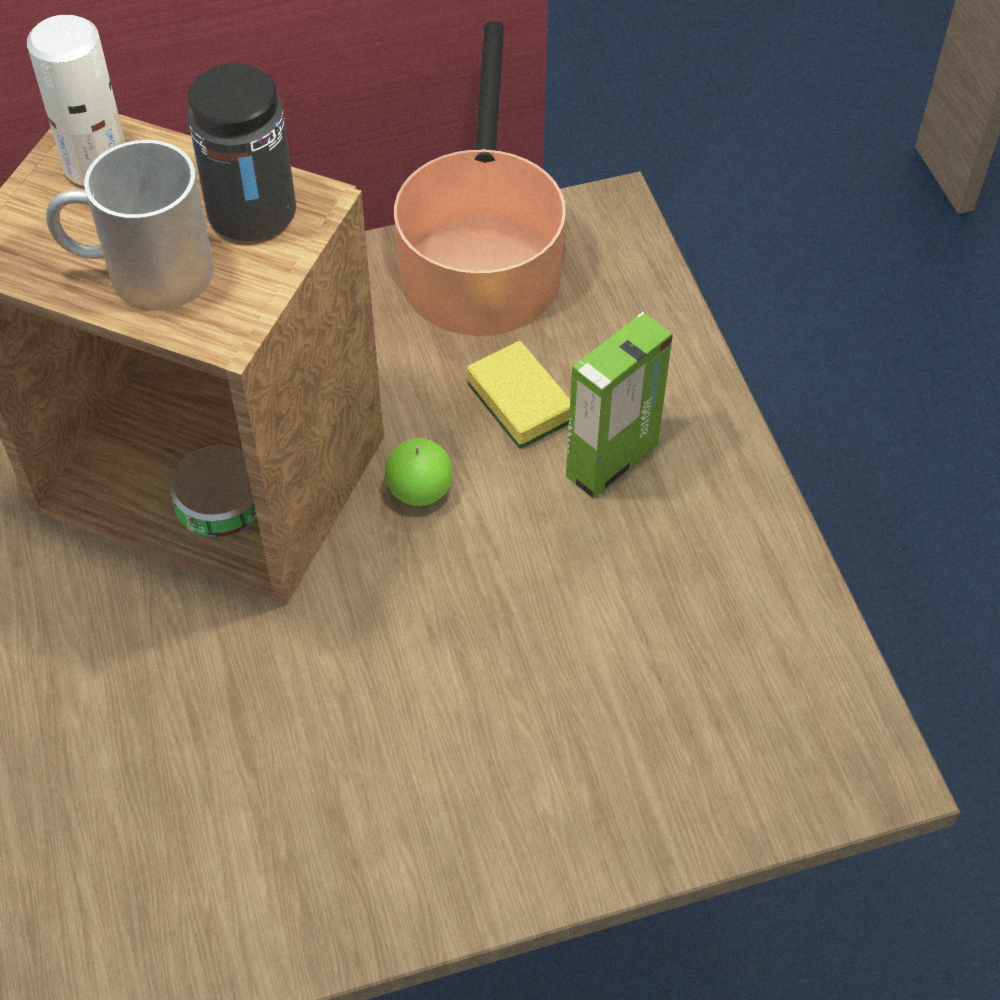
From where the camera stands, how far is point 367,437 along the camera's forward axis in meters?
1.548

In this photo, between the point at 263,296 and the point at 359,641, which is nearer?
the point at 263,296

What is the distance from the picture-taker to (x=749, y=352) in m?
2.732

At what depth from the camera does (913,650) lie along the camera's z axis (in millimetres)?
2409

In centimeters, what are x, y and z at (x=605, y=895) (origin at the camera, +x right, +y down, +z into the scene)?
(8.5, 31.8, 133.1)

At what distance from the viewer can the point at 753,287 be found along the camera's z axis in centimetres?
281.5

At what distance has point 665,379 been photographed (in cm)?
150.6

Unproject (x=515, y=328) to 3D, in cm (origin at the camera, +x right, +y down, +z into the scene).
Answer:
(1.6, -17.3, 167.2)

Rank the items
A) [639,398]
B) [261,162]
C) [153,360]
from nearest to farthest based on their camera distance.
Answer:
[261,162]
[639,398]
[153,360]

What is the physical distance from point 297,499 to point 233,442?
181 millimetres

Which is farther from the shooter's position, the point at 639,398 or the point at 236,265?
the point at 639,398

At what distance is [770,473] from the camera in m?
1.571

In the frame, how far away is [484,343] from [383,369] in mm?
106

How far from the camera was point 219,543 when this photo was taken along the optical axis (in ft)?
4.952

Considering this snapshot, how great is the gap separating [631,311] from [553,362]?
105 millimetres

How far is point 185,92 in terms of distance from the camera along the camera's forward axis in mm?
1989

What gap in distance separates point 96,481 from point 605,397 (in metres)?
0.488
